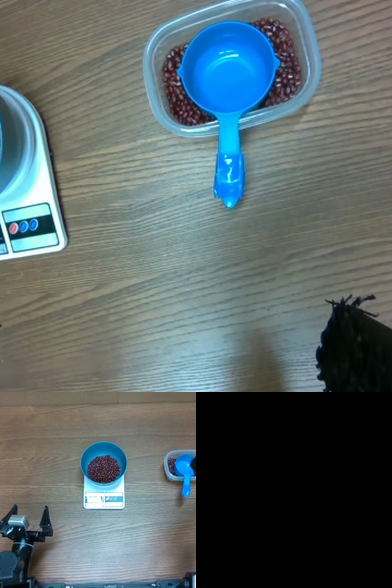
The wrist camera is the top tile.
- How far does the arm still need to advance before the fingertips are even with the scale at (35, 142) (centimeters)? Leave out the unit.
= 33.9
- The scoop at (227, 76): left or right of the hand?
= right
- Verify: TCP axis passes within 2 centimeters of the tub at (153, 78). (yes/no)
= No
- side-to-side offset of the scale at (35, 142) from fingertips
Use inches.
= 5.9 left
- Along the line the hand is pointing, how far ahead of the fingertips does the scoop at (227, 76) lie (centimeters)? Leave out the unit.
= 31.8
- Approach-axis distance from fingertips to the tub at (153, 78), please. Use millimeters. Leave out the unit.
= 291
